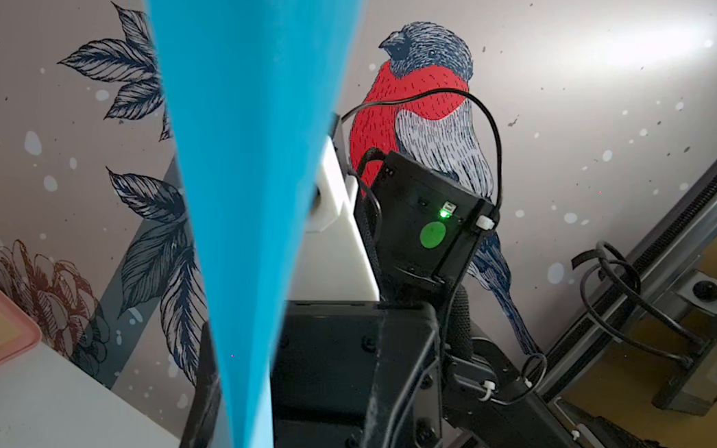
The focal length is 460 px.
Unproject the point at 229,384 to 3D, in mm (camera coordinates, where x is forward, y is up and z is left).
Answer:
(81, -28, 24)

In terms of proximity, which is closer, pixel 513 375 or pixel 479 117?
pixel 513 375

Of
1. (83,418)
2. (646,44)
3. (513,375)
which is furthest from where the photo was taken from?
(646,44)

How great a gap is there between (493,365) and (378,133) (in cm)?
38.7

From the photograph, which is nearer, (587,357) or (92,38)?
(92,38)

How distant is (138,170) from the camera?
63.2cm

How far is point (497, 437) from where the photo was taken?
1.092 feet

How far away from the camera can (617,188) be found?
2.265 ft

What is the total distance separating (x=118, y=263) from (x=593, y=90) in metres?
0.676

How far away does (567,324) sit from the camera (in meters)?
0.725

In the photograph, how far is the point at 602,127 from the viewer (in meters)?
0.674

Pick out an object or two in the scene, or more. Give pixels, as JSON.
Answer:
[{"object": "paper", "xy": [259, 131]}]

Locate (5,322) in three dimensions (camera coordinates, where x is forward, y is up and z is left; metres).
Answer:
(0.577, -0.137, 0.520)

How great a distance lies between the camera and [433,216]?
0.281m

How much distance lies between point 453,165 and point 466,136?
0.037 metres

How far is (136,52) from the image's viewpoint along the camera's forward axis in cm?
59.9

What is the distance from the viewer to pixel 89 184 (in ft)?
2.061

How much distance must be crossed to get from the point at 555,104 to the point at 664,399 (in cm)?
33.0
